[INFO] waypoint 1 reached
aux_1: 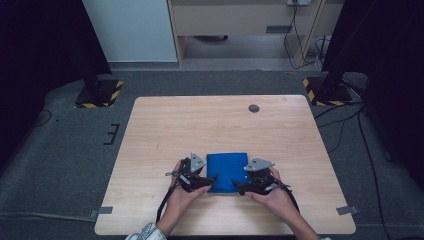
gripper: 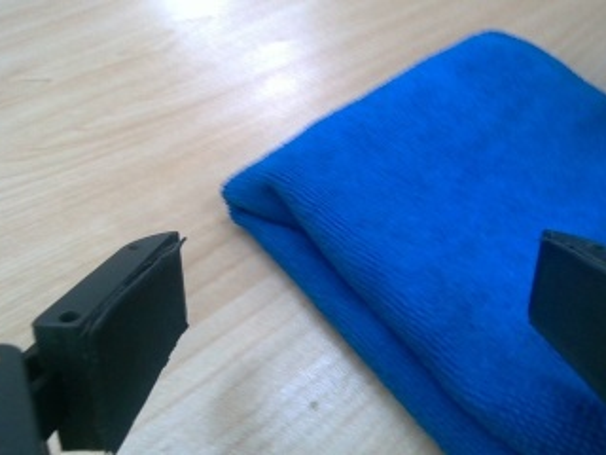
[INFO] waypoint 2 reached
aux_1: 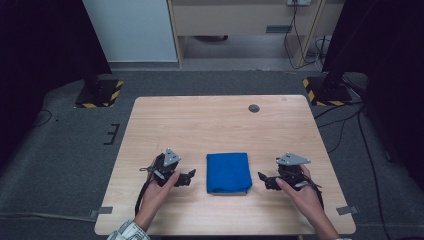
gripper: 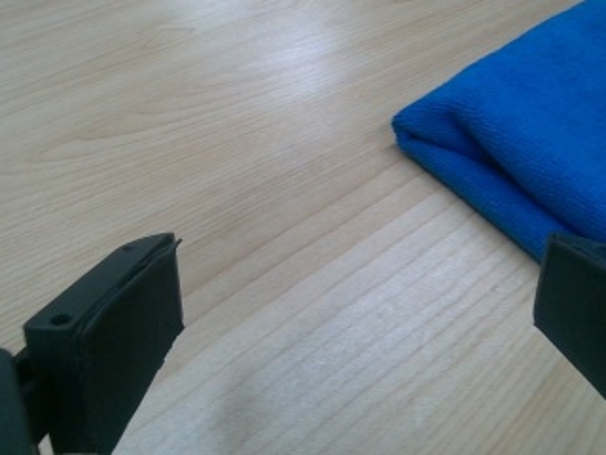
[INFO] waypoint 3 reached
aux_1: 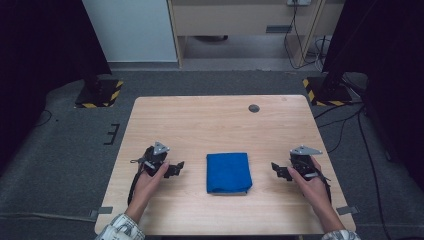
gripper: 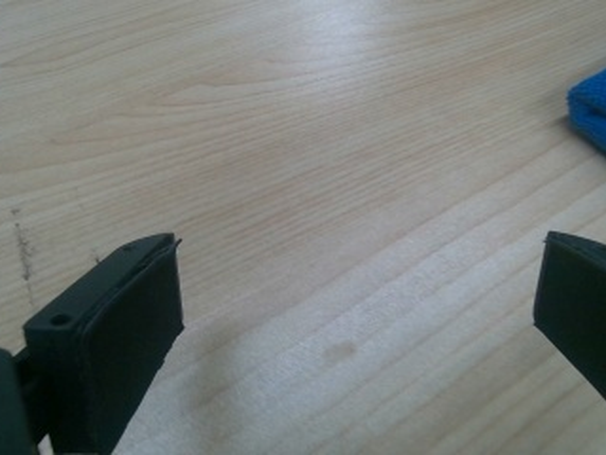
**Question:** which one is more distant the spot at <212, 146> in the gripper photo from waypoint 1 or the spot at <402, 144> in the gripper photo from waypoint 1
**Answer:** the spot at <212, 146> in the gripper photo from waypoint 1

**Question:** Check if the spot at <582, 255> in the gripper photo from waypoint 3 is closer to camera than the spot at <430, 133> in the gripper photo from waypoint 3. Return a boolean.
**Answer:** true

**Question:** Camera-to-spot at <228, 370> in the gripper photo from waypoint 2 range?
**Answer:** around 135 mm

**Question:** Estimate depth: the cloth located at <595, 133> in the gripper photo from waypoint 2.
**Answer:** around 162 mm

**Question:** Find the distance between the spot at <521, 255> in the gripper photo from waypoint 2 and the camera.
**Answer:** around 154 mm

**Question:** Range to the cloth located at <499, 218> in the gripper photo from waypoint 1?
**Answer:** around 136 mm

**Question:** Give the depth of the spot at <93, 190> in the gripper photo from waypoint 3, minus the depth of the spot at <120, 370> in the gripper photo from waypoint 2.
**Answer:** 78 mm

